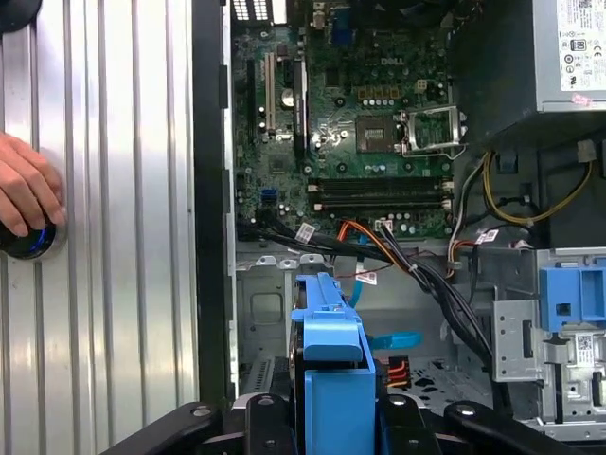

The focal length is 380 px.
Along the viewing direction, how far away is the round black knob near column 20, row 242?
38.8 cm

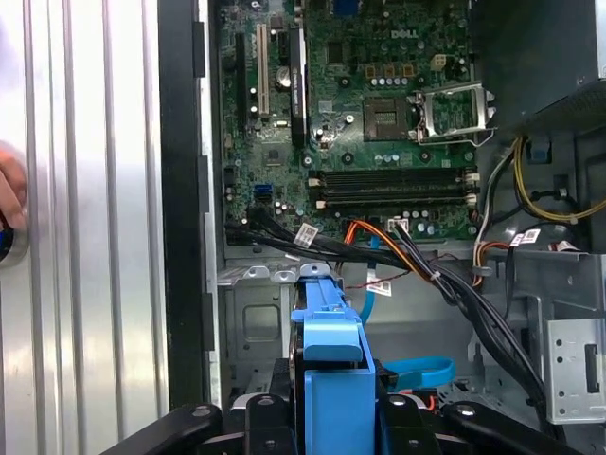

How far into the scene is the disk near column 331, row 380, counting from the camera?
11.3 cm

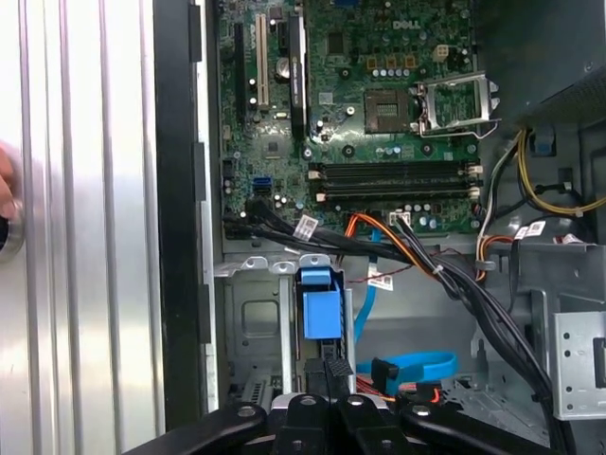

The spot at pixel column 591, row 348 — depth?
21.0 cm

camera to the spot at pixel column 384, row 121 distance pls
35.5 cm

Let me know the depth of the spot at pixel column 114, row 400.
36.7 cm

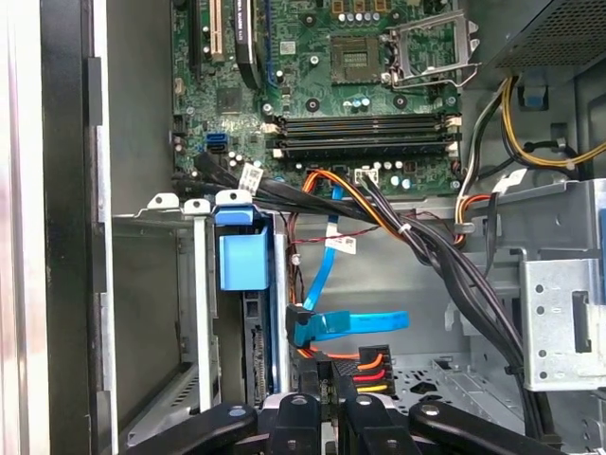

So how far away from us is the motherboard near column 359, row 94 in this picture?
32.1 cm

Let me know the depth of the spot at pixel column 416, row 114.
31.3 cm

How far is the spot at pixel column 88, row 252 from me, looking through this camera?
16.6 cm

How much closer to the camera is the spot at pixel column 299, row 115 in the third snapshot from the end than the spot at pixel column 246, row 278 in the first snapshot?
14.0 cm

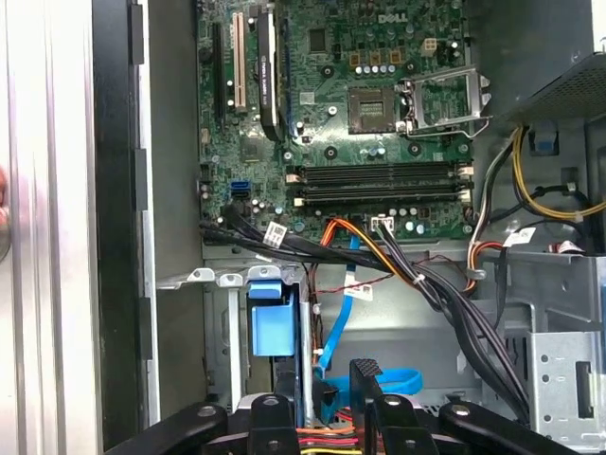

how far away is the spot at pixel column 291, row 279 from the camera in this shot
21.3 cm

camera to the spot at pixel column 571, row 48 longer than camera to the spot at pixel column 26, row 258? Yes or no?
no

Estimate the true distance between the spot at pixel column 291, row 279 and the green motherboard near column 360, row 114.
19.2 cm

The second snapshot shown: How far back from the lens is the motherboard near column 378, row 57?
36.4 cm

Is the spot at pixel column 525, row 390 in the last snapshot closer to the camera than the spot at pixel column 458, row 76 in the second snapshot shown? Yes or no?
yes

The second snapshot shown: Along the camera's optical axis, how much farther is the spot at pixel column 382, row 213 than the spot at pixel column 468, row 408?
24.4 cm

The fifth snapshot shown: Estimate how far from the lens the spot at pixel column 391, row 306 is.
35.1 cm

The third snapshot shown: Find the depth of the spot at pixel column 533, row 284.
28.3 cm

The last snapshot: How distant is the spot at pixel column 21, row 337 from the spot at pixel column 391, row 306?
36.5 cm

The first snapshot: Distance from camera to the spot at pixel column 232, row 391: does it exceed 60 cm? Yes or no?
no

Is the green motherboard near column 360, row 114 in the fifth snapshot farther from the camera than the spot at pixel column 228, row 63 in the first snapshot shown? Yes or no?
yes

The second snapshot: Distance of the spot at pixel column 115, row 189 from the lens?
37.6 cm

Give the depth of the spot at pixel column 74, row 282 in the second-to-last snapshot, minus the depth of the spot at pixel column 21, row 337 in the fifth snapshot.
-20.6 cm

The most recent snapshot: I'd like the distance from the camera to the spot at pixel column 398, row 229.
33.2 cm

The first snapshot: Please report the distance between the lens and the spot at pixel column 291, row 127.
42.1 cm

